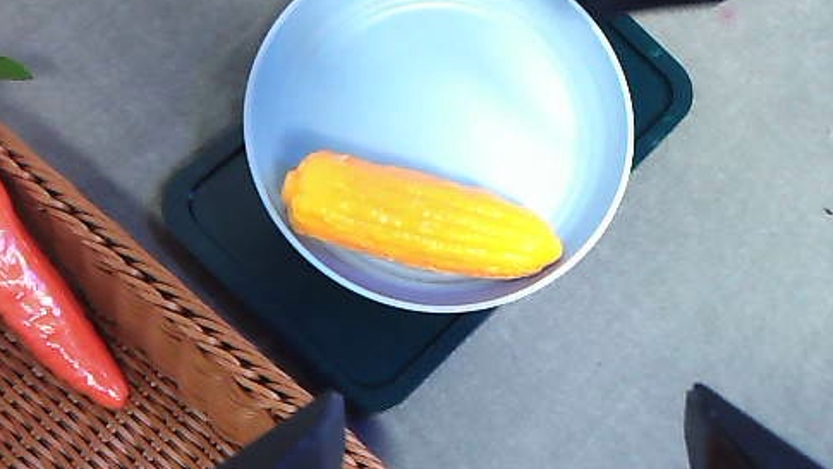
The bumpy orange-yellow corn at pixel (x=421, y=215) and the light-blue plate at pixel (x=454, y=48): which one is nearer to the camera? The bumpy orange-yellow corn.
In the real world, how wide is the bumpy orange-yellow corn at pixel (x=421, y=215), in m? About 0.048 m.
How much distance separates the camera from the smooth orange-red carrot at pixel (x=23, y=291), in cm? About 33.7 cm.
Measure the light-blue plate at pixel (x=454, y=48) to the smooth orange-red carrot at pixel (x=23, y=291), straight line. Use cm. About 24.6 cm.
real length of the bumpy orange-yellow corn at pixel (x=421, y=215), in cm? About 14.1 cm.
